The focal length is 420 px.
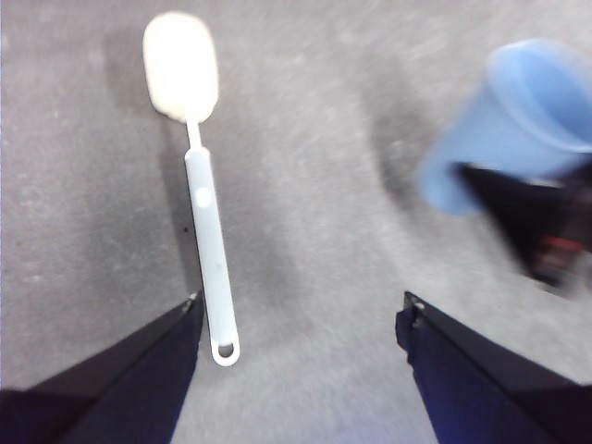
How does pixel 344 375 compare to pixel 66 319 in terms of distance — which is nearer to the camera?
pixel 66 319

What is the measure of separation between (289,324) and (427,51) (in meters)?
0.38

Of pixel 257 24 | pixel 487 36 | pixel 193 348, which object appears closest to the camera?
pixel 193 348

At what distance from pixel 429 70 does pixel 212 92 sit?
0.28 meters

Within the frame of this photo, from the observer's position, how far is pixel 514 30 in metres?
0.58

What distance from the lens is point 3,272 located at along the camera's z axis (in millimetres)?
279

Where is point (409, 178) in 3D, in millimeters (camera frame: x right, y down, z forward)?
(107, -44, 423)

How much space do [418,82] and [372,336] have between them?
29.9 cm

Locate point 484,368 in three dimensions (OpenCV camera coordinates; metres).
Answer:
(0.037, 0.030, 0.085)

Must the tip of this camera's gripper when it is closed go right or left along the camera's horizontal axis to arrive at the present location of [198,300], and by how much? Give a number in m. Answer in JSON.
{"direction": "left", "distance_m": 0.034}

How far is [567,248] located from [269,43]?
1.105ft

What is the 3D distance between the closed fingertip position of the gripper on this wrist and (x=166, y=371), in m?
0.04

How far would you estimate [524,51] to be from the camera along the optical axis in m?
0.27

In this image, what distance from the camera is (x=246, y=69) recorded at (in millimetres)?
413

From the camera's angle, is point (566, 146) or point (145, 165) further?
point (145, 165)

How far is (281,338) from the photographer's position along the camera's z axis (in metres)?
0.32

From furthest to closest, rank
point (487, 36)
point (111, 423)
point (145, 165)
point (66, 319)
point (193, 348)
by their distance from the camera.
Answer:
point (487, 36)
point (145, 165)
point (66, 319)
point (193, 348)
point (111, 423)

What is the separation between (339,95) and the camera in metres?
0.44

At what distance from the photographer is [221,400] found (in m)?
0.29

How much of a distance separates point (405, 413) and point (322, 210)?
17.7 centimetres

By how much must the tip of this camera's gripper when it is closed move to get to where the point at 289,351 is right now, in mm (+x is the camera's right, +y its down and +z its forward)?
(-11, 68, 194)

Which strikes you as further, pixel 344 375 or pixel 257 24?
pixel 257 24

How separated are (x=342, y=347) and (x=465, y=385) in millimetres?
249

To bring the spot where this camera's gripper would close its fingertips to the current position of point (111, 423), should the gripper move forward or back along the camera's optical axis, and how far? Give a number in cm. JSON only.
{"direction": "back", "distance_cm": 4.3}

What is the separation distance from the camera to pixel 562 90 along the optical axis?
0.905 ft

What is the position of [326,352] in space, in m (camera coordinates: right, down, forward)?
(0.018, 0.101, 0.326)

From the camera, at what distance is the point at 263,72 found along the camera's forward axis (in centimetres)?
41.9
